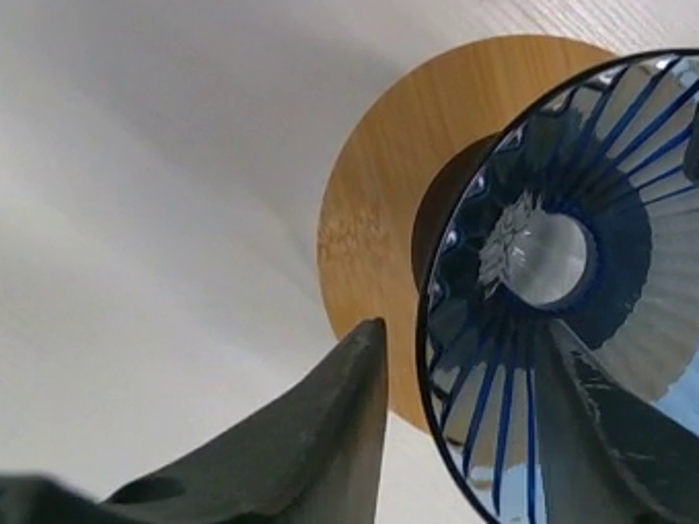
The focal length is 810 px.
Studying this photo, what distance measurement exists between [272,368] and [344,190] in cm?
13.2

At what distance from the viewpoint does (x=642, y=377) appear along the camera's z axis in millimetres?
204

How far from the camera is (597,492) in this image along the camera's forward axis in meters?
0.083

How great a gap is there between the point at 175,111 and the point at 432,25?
0.344 ft

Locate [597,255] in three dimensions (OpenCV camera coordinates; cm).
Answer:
(6.6, -0.2, 20.6)

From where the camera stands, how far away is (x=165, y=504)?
0.072 meters

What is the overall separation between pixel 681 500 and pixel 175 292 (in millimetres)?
277

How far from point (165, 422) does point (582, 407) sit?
0.853ft

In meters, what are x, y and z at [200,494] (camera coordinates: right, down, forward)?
(-0.013, 0.021, 0.076)

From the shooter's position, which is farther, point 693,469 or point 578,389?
point 578,389

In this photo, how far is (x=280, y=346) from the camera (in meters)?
0.331

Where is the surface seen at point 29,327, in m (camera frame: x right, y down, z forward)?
(-0.120, 0.025, 0.327)

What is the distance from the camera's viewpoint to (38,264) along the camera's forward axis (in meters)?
0.324

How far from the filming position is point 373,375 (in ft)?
0.443

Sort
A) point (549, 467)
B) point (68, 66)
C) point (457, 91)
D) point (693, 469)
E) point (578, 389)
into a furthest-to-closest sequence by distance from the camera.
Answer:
point (68, 66)
point (457, 91)
point (549, 467)
point (578, 389)
point (693, 469)

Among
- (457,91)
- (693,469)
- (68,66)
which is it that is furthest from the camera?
(68,66)

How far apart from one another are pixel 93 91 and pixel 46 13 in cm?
3.2

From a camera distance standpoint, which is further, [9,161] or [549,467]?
[9,161]

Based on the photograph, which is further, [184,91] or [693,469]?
[184,91]

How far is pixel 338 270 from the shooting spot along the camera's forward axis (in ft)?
0.727

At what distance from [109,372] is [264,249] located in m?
0.076

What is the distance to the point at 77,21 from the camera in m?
0.312

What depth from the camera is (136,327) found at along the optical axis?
0.328 metres
